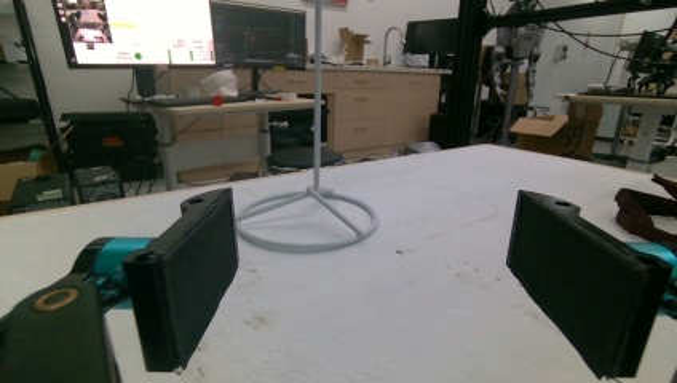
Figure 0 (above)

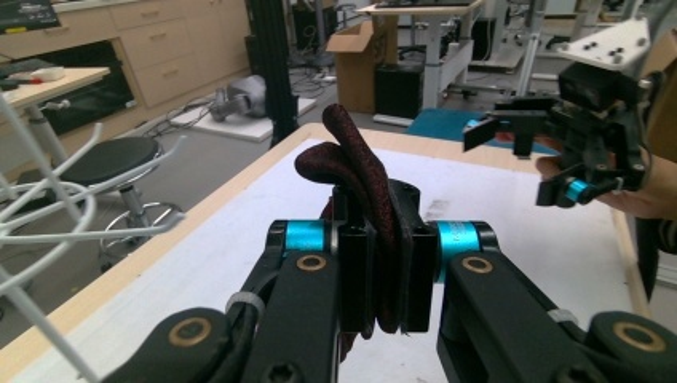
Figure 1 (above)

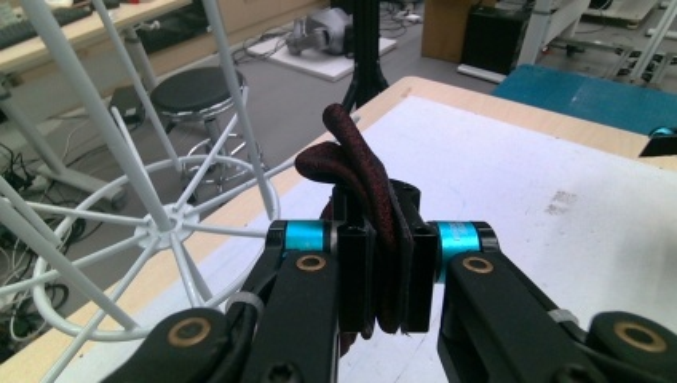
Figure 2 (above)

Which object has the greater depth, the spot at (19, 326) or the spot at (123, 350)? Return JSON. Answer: {"value": "spot at (19, 326)"}
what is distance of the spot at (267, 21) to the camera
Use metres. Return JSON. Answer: {"value_m": 2.87}
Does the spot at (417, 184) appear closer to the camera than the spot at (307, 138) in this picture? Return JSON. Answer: {"value": true}
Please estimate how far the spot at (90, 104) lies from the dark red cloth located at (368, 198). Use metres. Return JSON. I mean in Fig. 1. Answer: {"value_m": 2.83}
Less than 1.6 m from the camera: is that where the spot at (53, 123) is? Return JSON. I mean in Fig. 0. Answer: {"value": false}
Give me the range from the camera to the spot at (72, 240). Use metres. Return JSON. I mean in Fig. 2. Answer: {"value_m": 1.41}
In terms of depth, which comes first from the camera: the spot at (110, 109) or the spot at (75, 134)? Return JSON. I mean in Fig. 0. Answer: {"value": "spot at (75, 134)"}
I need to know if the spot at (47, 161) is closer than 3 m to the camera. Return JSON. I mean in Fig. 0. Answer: {"value": true}
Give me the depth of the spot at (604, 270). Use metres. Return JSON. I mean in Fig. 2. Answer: {"value_m": 0.35}
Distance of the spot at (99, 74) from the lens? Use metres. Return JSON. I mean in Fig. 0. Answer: {"value_m": 2.54}
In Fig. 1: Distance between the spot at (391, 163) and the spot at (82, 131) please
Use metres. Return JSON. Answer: {"value_m": 2.50}
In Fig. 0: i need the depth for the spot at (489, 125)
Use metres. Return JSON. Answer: {"value_m": 3.60}
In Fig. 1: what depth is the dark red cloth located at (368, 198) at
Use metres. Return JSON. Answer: {"value_m": 0.09}
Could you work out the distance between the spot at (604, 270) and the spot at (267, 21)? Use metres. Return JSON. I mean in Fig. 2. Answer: {"value_m": 3.05}
